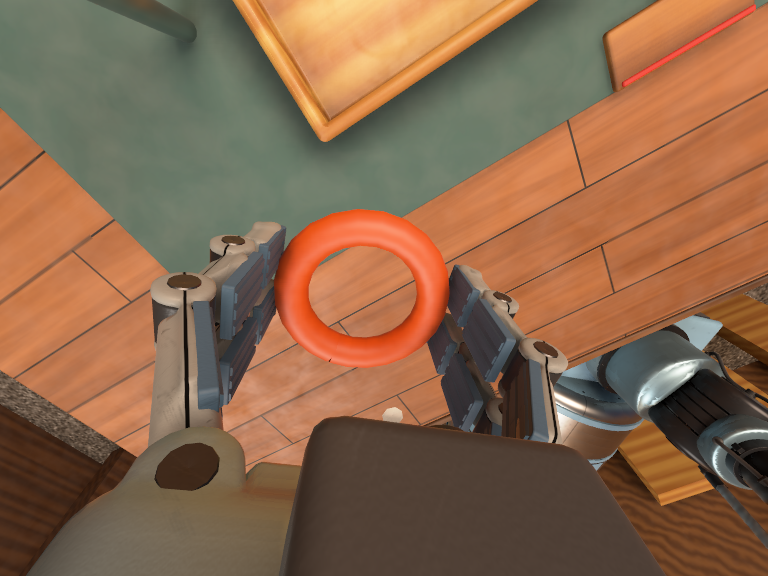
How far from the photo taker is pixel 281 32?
315 millimetres

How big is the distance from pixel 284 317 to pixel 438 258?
76mm

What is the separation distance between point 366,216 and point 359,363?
2.95 inches

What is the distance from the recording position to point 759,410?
1.648ft

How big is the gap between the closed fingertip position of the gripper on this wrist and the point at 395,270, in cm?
30.4

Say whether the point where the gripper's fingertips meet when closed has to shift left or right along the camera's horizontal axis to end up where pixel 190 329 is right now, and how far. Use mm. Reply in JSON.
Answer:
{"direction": "left", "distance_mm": 33}

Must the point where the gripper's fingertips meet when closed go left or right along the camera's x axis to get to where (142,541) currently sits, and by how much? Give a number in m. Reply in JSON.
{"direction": "left", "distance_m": 0.017}

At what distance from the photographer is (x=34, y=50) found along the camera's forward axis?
314mm

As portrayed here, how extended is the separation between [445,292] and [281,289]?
0.244 feet

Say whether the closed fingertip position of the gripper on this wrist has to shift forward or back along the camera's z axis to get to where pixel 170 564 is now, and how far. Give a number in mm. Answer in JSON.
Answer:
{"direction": "back", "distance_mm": 114}

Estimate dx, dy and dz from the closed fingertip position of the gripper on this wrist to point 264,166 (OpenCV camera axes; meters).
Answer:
(-0.128, -0.148, 0.225)

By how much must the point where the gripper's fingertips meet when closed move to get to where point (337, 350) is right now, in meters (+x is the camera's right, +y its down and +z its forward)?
(-0.014, 0.024, 0.012)

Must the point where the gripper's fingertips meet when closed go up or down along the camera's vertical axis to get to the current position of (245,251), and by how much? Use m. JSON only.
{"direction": "up", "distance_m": 0.020}

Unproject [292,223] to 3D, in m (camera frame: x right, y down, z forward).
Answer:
(-0.115, -0.081, 0.407)

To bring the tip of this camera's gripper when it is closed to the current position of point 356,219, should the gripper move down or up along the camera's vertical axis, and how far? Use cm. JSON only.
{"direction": "up", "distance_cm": 3.6}

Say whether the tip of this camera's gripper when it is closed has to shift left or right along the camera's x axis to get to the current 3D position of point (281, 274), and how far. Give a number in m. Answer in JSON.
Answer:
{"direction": "left", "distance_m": 0.035}

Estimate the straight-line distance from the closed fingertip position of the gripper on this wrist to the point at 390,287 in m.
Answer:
0.314

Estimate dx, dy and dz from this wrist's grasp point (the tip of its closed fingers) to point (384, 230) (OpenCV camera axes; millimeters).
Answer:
(10, -31, -15)

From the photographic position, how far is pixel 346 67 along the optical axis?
1.088ft

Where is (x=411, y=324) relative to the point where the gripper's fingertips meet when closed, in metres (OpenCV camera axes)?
(0.023, 0.011, 0.010)
